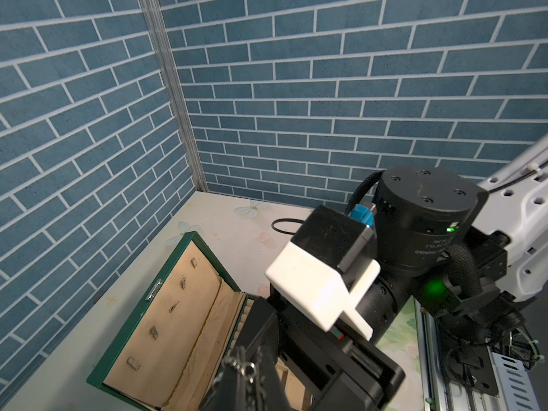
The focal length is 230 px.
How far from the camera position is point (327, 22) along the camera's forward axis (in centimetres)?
52.0

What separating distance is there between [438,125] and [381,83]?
160mm

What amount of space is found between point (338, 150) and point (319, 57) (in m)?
0.223

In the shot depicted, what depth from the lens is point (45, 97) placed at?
401 millimetres

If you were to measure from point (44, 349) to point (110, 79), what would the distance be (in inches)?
23.14

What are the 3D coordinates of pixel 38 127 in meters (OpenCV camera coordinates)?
(-0.442, -0.138, 0.394)

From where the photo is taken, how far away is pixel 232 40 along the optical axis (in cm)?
58.7

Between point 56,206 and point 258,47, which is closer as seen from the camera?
point 56,206

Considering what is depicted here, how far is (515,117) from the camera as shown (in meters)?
0.536

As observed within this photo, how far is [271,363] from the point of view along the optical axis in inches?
3.04

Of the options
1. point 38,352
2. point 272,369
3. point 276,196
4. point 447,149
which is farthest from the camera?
point 276,196

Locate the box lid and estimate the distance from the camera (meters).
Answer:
(114, 351), 0.251 meters

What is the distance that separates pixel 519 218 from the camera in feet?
0.710

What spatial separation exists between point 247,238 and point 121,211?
354mm

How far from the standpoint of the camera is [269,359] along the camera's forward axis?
0.079 meters

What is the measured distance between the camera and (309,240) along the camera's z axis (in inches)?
5.01

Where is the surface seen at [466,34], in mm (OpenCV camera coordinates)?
(347, -289, 481)

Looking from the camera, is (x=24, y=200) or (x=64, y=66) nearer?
(x=24, y=200)
